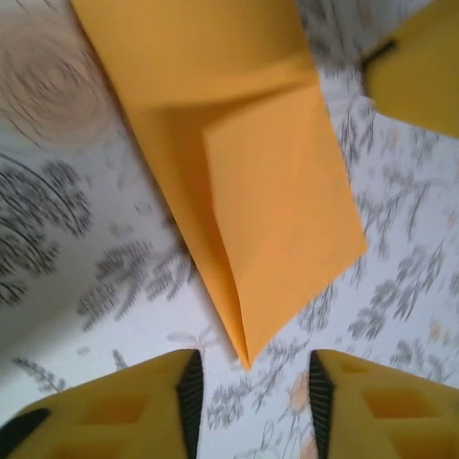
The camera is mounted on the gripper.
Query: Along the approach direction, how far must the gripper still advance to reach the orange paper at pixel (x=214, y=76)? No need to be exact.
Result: 0.08 m
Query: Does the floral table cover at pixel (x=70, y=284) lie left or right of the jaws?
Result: left
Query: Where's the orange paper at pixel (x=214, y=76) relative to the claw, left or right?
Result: left
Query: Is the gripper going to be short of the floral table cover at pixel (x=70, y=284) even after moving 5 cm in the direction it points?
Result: nope
